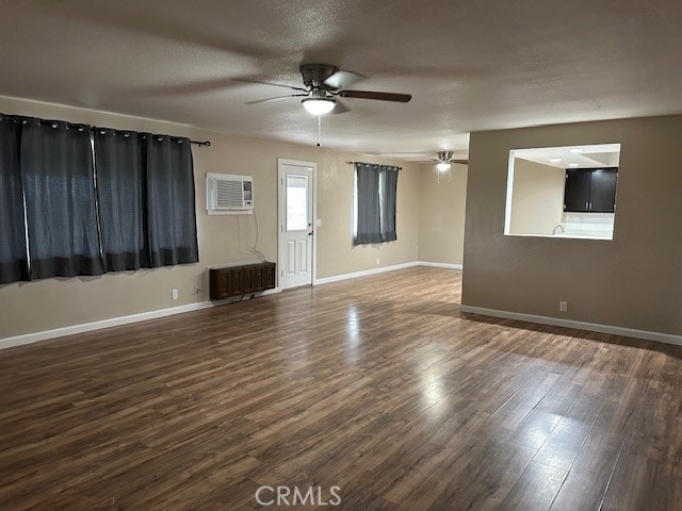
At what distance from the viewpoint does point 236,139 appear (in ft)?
21.6

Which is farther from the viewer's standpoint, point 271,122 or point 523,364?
point 271,122

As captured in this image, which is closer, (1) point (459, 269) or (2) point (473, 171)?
(2) point (473, 171)

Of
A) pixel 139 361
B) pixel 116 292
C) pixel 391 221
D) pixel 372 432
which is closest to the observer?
pixel 372 432

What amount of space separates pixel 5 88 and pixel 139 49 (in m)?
1.99

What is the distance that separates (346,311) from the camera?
6258 mm

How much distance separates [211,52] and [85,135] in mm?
2664

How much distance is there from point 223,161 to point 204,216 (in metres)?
0.86

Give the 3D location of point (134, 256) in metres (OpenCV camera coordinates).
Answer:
(-2.47, 0.01, 5.43)

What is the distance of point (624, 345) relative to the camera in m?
4.81

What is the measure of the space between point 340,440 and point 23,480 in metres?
1.70

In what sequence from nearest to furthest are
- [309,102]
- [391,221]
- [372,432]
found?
[372,432], [309,102], [391,221]

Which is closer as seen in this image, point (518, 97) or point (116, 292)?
point (518, 97)

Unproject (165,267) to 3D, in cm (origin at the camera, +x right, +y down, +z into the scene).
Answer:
(-226, 16, 583)

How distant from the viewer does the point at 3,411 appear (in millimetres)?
3129

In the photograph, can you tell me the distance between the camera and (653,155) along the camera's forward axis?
191 inches

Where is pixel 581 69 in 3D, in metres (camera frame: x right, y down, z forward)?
(1.69, -1.31, 3.19)

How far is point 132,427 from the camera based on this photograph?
9.60ft

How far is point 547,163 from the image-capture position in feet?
27.5

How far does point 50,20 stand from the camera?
98.4 inches

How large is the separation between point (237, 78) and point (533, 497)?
3.43 metres

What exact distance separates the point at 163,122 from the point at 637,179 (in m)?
5.57

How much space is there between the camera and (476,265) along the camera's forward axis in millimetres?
6141
